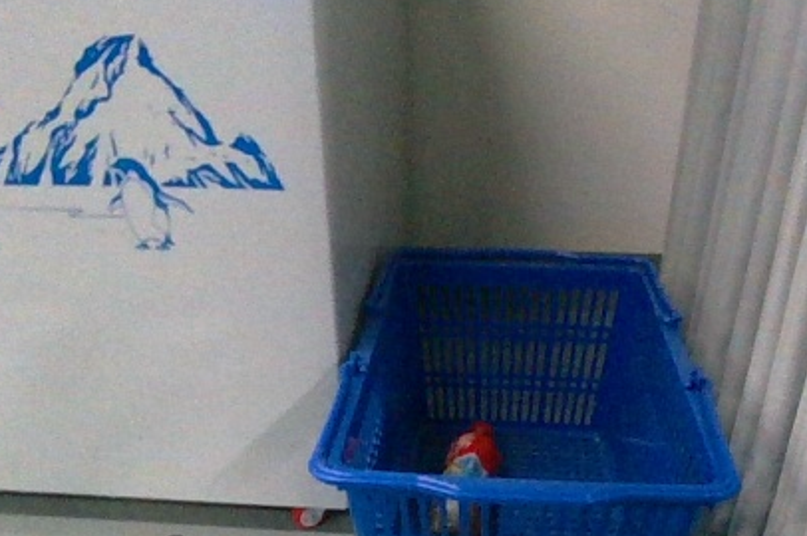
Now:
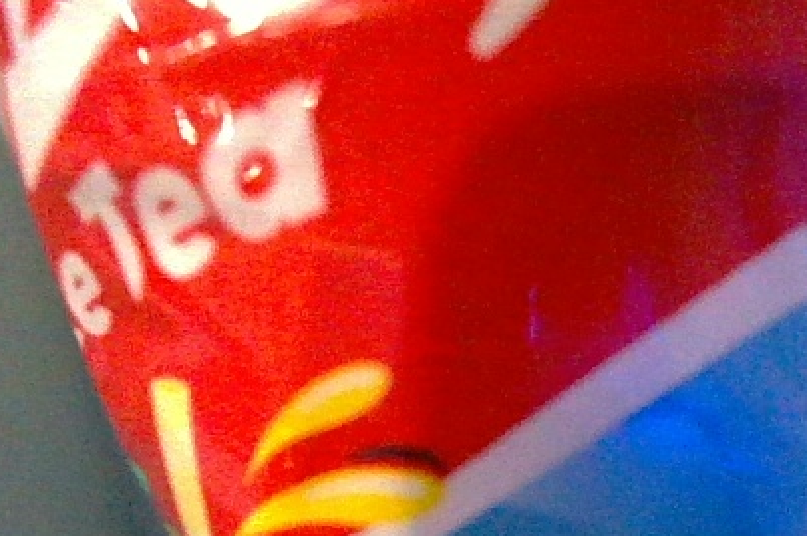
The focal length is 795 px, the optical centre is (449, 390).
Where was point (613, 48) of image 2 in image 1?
out of view
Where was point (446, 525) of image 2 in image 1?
out of view
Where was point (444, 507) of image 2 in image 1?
out of view
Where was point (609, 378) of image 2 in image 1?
out of view
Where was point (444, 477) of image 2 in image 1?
out of view
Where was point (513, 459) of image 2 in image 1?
out of view
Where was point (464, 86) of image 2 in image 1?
out of view
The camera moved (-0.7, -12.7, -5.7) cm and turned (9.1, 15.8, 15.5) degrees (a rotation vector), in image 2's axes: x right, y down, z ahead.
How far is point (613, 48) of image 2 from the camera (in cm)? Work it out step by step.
In image 1: out of view, so can't triangulate
Depth ~ 5.4 cm
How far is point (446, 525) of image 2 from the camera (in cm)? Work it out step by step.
In image 1: out of view, so can't triangulate
Depth ~ 6.0 cm
